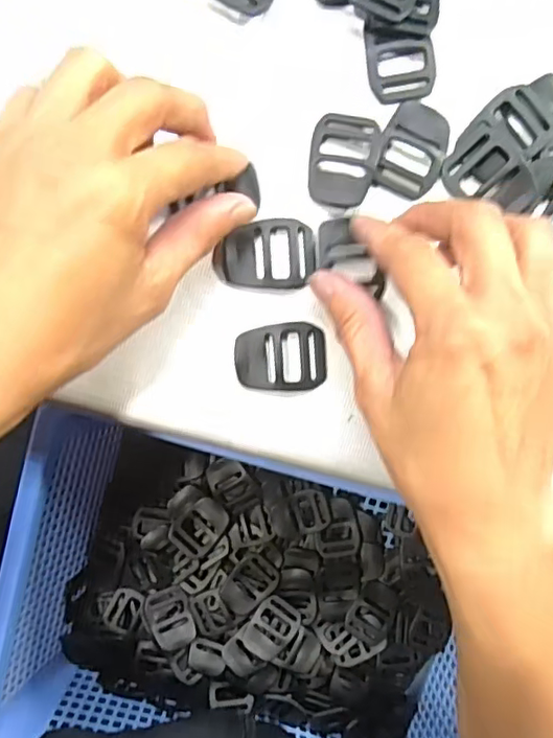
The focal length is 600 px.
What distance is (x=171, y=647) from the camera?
1.222 feet

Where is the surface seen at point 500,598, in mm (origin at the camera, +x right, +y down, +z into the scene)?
(78, 80, 207)

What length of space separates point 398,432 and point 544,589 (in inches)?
2.99

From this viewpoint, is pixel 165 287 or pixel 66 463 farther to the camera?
pixel 66 463

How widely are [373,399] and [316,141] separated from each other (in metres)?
0.12

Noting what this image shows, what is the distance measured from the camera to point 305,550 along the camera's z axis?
401mm

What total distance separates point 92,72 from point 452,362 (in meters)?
0.15

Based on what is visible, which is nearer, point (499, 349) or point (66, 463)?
point (499, 349)

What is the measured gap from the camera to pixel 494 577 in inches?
8.14

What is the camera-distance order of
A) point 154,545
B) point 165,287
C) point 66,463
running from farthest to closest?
point 154,545 → point 66,463 → point 165,287

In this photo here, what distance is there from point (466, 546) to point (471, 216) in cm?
11.5

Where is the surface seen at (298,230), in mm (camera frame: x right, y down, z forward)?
(9, -58, 258)

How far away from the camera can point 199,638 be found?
0.39m

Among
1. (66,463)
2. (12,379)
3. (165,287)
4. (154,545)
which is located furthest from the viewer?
(154,545)

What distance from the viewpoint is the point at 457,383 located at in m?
0.20

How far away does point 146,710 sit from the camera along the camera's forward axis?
1.259 feet

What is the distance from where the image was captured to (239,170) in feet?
0.80

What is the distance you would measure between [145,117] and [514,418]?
0.16 m

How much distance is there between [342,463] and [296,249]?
9.4 cm

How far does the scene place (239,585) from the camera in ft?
1.27

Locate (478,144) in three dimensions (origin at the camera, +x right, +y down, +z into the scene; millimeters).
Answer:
(84, -93, 261)

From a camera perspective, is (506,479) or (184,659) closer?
(506,479)

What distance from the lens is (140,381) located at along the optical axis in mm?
255
